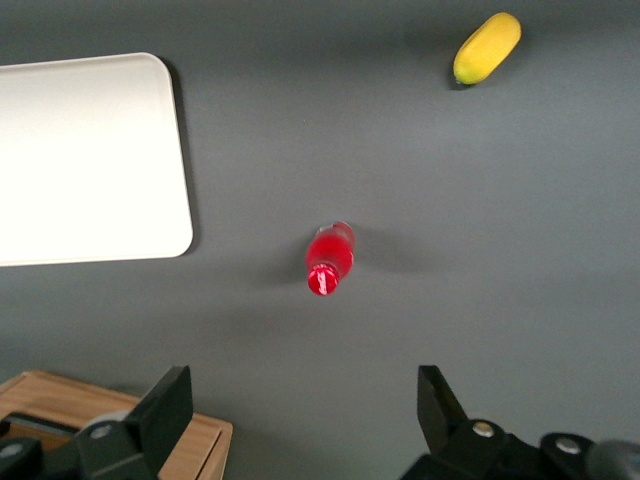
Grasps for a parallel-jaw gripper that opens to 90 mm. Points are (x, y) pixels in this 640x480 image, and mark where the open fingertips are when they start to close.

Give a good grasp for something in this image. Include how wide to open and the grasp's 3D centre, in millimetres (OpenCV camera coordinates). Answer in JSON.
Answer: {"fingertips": [[301, 240], [358, 291]], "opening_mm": 75, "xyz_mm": [5, 25, 374]}

